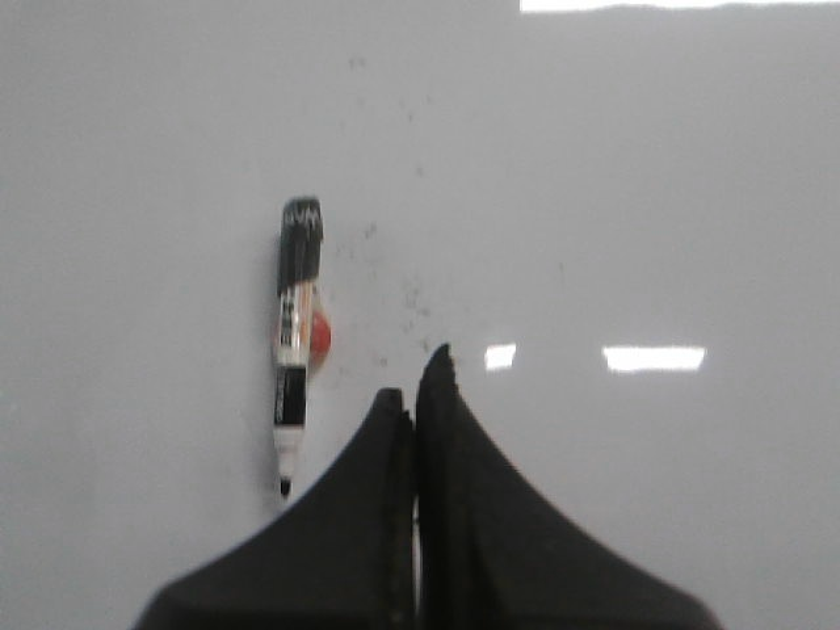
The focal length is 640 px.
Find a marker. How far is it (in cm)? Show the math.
Position in the image: (302, 230)
Edges: (279, 476), (304, 199)
Apparent span = sqrt((304 - 279)^2 + (476 - 199)^2) = 278 px
Actual span: about 13.7 cm
Depth = focal length * actual span / apparent span = 640 * 13.7 / 278 = 31.5 cm
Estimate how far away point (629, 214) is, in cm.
34.3
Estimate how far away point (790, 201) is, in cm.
34.0
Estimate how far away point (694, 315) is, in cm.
33.3
